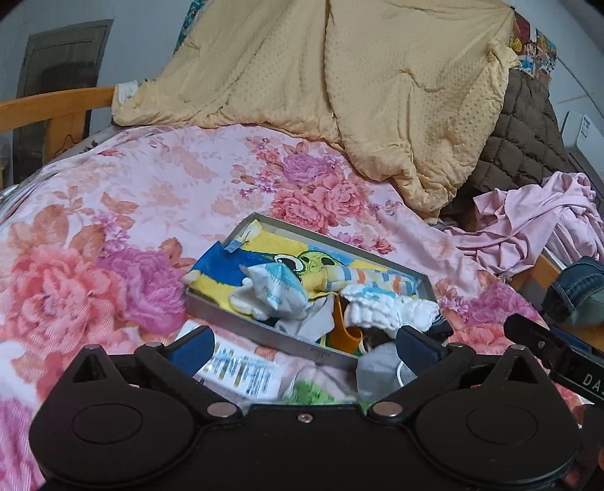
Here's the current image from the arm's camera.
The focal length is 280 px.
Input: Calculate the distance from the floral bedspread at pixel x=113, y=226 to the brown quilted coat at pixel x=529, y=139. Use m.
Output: 1.017 meters
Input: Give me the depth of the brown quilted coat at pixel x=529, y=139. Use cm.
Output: 59.1 centimeters
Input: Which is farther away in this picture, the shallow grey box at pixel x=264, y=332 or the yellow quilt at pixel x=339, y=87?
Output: the yellow quilt
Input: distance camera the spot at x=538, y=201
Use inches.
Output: 20.1 inches
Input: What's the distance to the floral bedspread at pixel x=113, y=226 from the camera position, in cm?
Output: 30.6 centimeters
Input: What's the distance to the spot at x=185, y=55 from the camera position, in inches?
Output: 30.9 inches
